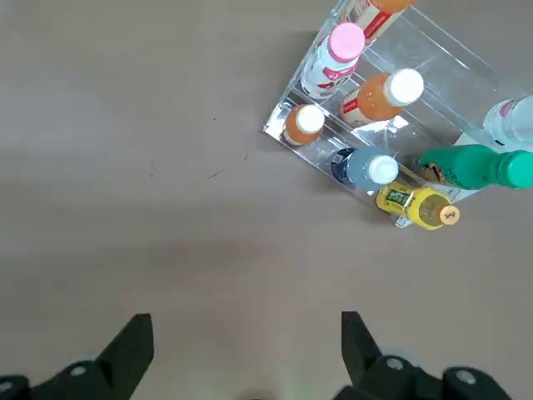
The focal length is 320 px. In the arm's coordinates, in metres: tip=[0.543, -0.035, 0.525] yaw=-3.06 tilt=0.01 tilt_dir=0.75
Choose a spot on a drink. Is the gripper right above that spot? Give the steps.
Drink: at (380, 99)
Where the gripper would land: (265, 197)
Gap right in the image ≈ 0.144 m
Gap up in the image ≈ 0.147 m
Image right, in the arm's axes = (cos(yaw), sin(yaw)) = (cos(-3.06), sin(-3.06)) = (-0.997, -0.082)
Image up, in the arm's axes = (-sin(yaw), cos(yaw)) = (0.082, -0.997)
Move = gap right * image right + gap up * image up = 0.144 * (-0.997, -0.082) + 0.147 * (0.082, -0.997) = (-0.132, -0.158) m
New position = tip + move = (0.543, -0.035) + (-0.132, -0.158) = (0.411, -0.193) m
Length of the move = sqrt((-0.132)^2 + (-0.158)^2) = 0.206 m
Lined up (within 0.02 m)? 0.206 >= 0.02, so no
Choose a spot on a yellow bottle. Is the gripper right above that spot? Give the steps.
Yellow bottle: at (425, 206)
Where the gripper would land: (265, 197)
Gap right in the image ≈ 0.247 m
Gap up in the image ≈ 0.003 m
Image right, in the arm's axes = (cos(yaw), sin(yaw)) = (cos(-3.06), sin(-3.06)) = (-0.997, -0.082)
Image up, in the arm's axes = (-sin(yaw), cos(yaw)) = (0.082, -0.997)
Move = gap right * image right + gap up * image up = 0.247 * (-0.997, -0.082) + 0.003 * (0.082, -0.997) = (-0.246, -0.023) m
New position = tip + move = (0.543, -0.035) + (-0.246, -0.023) = (0.297, -0.058) m
Length of the move = sqrt((-0.246)^2 + (-0.023)^2) = 0.247 m
Lined up (within 0.02 m)? 0.247 >= 0.02, so no
